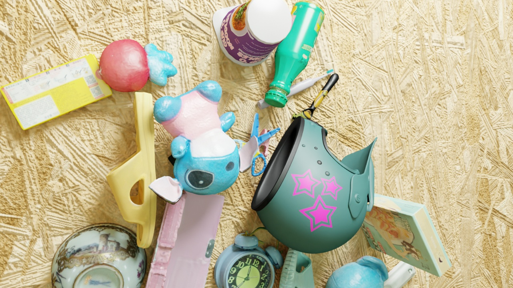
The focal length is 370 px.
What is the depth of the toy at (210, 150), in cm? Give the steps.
Edges: (203, 81), (203, 194)
True size ~ 19.2 cm
Size in the image = 194 - 81 = 113 px
Distance = focal length * true size / size in the image = 370 * 19.2 / 113 = 62.9 cm
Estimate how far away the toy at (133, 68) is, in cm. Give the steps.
Edges: (98, 70), (176, 70)
True size ~ 13.5 cm
Size in the image = 176 - 98 = 78 px
Distance = focal length * true size / size in the image = 370 * 13.5 / 78 = 64.0 cm
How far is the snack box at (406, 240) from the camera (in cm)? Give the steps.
Edges: (362, 226), (451, 265)
True size ~ 20.1 cm
Size in the image = sqrt((451 - 362)**2 + (265 - 226)**2) = 97 px
Distance = focal length * true size / size in the image = 370 * 20.1 / 97 = 76.7 cm
